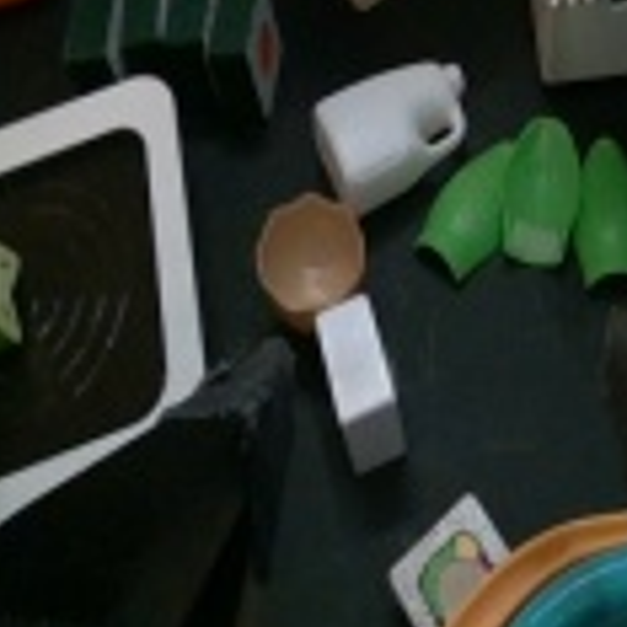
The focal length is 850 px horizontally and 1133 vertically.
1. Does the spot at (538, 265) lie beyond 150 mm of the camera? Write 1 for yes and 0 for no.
1
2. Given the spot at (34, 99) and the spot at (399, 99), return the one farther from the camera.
The spot at (34, 99).
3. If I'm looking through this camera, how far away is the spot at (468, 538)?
294 mm.
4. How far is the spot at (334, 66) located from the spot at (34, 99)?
159 mm.
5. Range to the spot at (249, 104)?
405 mm.
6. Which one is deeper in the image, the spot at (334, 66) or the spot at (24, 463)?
The spot at (334, 66).
